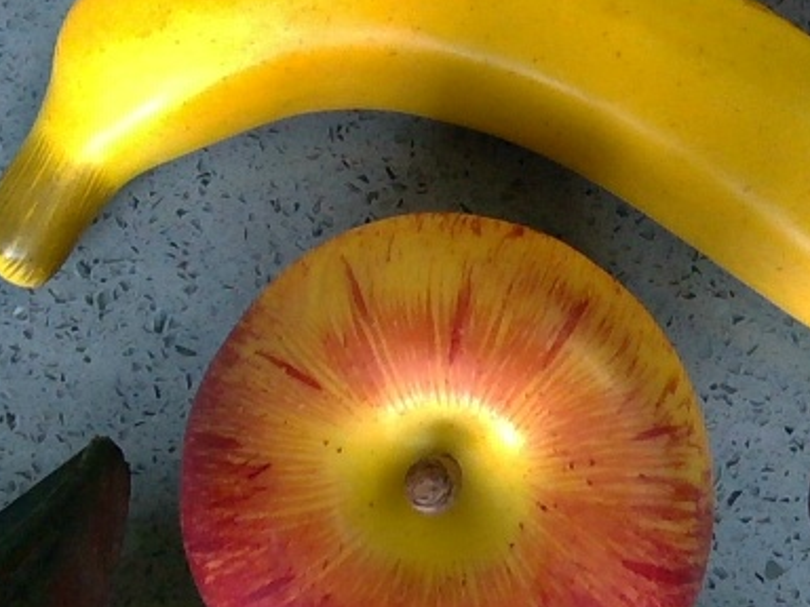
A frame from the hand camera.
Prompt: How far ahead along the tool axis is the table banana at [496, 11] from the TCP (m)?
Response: 0.066 m.

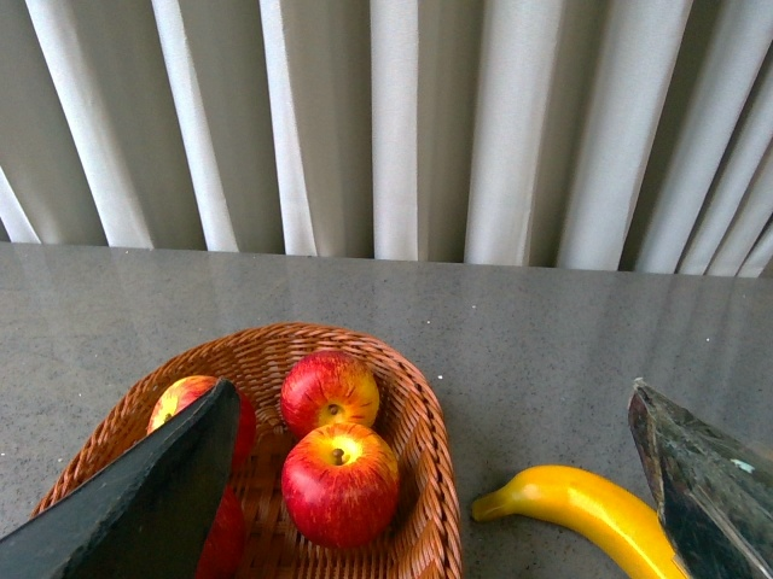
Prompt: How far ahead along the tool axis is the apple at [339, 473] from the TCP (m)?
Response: 0.108 m.

